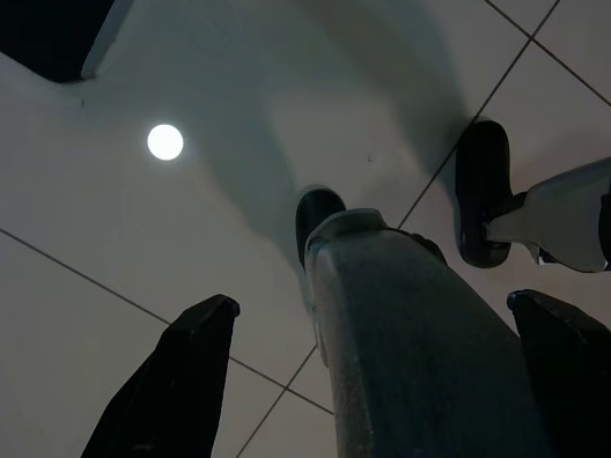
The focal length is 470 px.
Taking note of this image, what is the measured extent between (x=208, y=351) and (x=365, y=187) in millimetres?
523

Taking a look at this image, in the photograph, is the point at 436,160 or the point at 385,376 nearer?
the point at 385,376

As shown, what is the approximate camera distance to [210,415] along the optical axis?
0.092 meters

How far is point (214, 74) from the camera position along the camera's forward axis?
1.857 ft

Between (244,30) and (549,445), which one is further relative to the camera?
(244,30)

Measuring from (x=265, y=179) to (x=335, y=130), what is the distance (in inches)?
4.16

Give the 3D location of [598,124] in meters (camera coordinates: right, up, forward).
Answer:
(0.388, 0.139, 0.608)

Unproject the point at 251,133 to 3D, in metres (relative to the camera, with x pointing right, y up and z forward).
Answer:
(-0.065, 0.115, 0.579)

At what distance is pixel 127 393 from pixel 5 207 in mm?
612

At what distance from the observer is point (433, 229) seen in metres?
0.619

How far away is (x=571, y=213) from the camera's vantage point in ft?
1.227

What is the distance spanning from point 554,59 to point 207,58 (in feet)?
1.419

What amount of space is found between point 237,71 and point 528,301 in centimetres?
52.3

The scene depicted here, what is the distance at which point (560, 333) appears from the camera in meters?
0.088

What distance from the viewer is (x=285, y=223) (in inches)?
23.50

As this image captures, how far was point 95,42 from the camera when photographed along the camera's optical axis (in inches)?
21.69

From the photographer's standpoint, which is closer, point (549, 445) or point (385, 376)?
point (549, 445)

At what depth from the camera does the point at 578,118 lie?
0.607 m

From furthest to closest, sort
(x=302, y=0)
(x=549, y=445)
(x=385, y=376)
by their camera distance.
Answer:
1. (x=302, y=0)
2. (x=385, y=376)
3. (x=549, y=445)

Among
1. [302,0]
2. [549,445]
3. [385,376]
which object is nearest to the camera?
[549,445]

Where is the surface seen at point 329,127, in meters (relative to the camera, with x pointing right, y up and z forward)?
(0.030, 0.125, 0.587)

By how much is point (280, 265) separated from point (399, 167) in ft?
0.649

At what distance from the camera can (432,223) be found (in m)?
0.617
